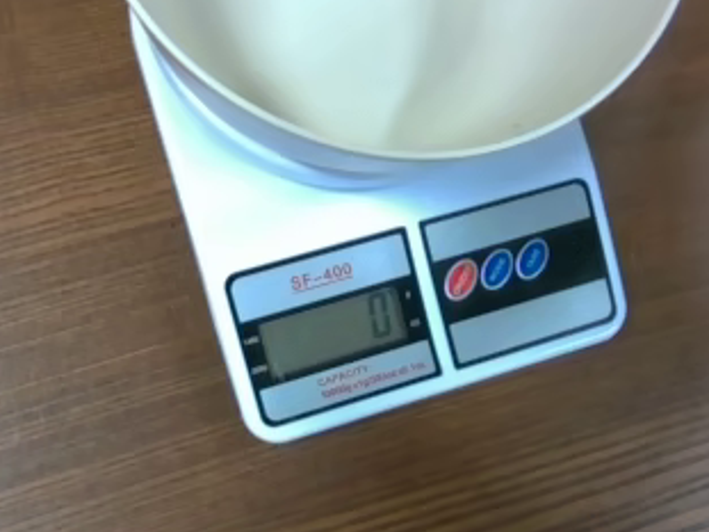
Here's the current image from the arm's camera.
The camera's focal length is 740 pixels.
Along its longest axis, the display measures 50 millimetres.
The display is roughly 20 millimetres across.
